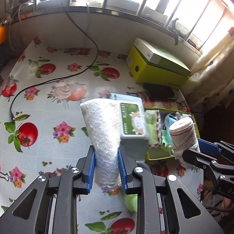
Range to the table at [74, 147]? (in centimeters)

24.2

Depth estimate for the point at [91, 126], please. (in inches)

4.5

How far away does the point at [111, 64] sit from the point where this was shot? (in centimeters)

42.6

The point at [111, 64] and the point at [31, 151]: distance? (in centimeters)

42.0

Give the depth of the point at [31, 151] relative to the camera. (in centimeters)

20.1

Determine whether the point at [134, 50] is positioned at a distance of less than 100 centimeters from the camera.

Yes

